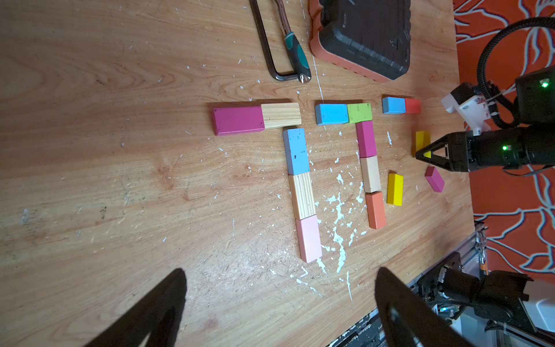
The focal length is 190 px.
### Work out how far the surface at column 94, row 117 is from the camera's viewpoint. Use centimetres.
Roughly 18.2 centimetres.

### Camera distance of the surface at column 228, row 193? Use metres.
The depth is 0.241 metres.

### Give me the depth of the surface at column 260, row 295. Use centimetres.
Close to 25.7 centimetres.

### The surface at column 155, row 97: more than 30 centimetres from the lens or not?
no

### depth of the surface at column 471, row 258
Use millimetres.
Maybe 567 millimetres.

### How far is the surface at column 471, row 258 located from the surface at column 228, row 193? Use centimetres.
My estimate is 73.6 centimetres.

